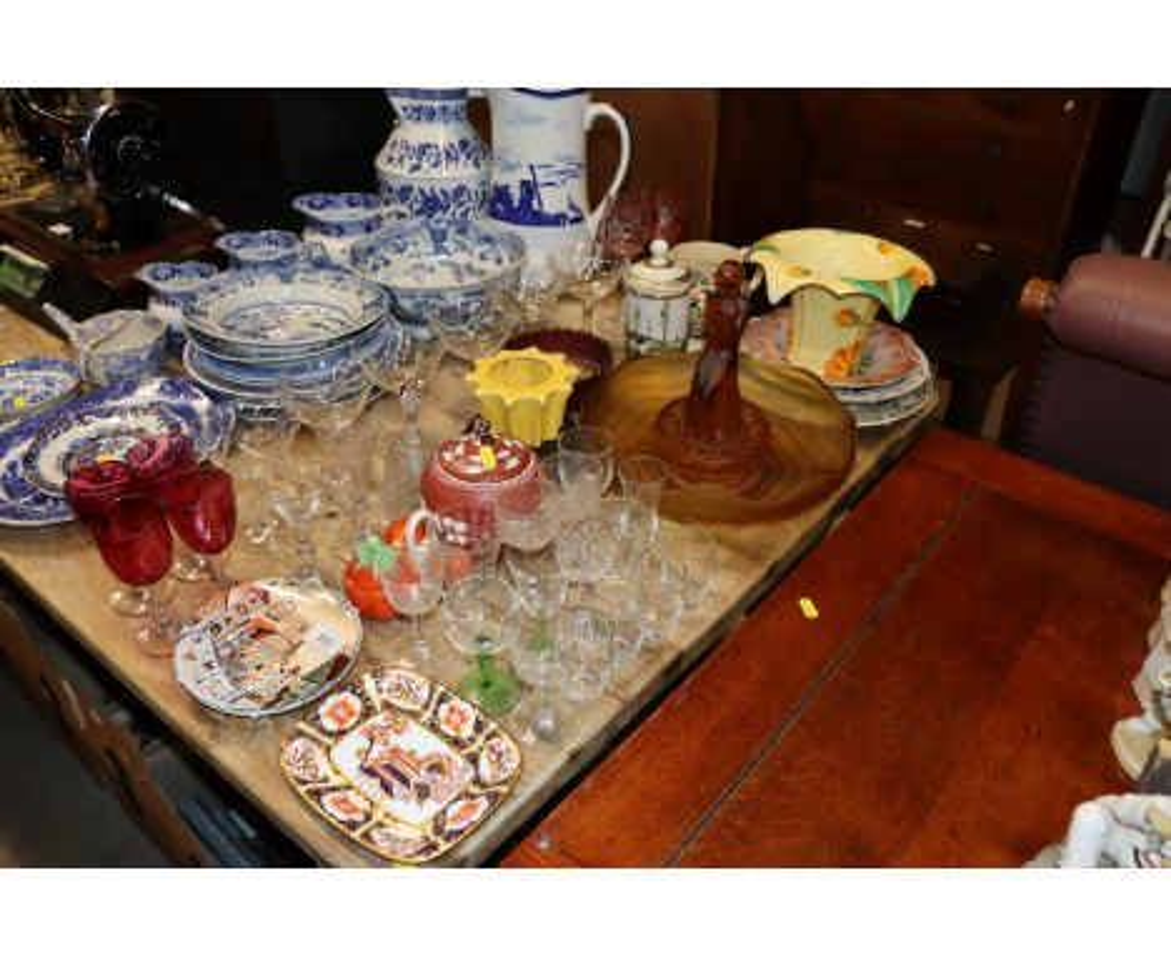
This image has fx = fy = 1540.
Q1. Held next to each other, which is bigger, the glass stemware @ x=128, y=546 or the blue and white plate @ x=294, y=364?
A1. blue and white plate

Q2. Looking at this picture, how long is the blue and white bowl @ x=281, y=314 (m)?
A2. 0.23

Q3. How distant is the blue and white bowl @ x=281, y=314 from the clear glass wine glass @ x=409, y=389 (m)?
A3. 0.21

